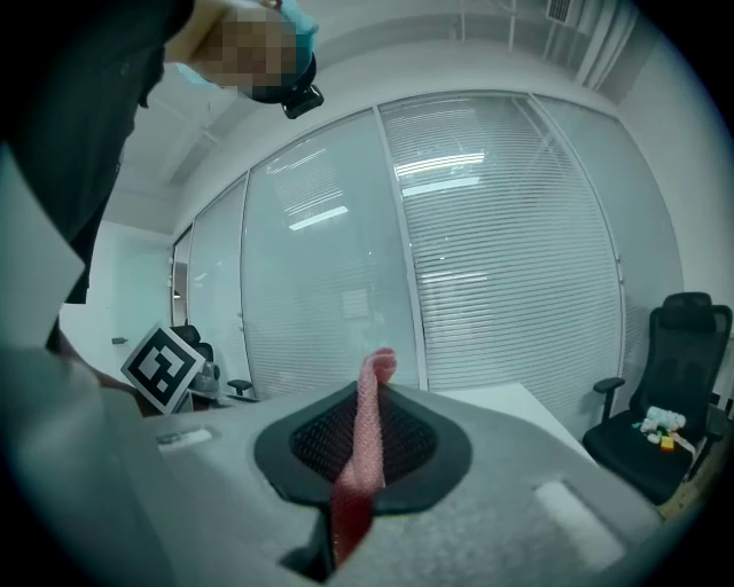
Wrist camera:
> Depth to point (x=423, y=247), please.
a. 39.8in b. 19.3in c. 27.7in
c
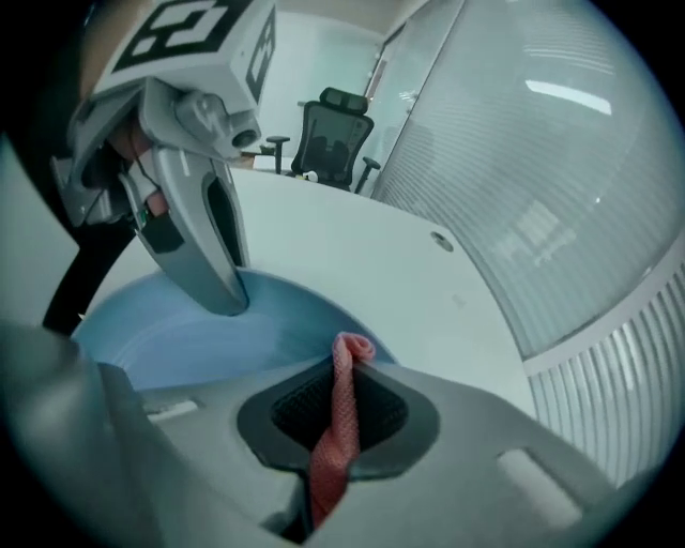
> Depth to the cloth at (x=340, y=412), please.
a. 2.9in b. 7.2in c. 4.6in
a
